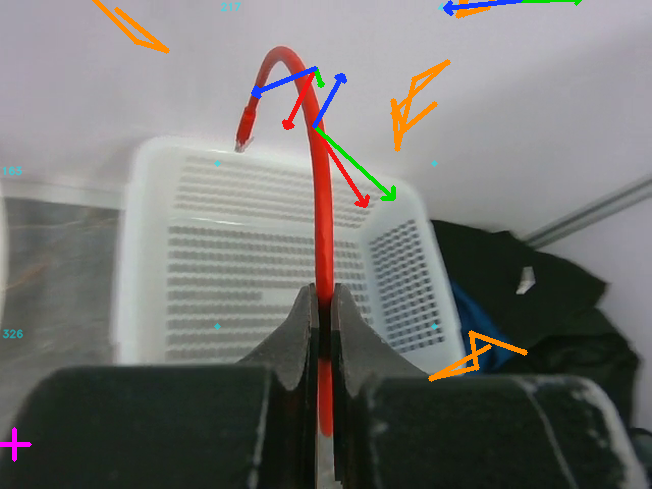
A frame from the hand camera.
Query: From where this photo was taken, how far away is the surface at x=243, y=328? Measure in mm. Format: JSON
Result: {"estimate_mm": 446}
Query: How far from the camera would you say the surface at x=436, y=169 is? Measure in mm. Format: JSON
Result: {"estimate_mm": 528}
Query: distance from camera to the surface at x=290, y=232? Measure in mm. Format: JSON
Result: {"estimate_mm": 529}
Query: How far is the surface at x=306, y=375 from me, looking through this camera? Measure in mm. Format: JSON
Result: {"estimate_mm": 71}
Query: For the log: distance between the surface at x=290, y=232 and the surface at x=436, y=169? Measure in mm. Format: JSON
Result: {"estimate_mm": 210}
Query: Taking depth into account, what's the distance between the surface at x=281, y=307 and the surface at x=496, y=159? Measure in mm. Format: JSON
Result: {"estimate_mm": 339}
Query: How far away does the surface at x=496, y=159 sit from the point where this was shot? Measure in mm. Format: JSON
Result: {"estimate_mm": 526}
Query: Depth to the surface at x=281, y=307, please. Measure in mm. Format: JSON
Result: {"estimate_mm": 479}
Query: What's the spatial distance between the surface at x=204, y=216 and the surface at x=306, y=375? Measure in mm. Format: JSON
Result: {"estimate_mm": 434}
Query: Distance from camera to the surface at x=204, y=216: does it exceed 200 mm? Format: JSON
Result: {"estimate": true}
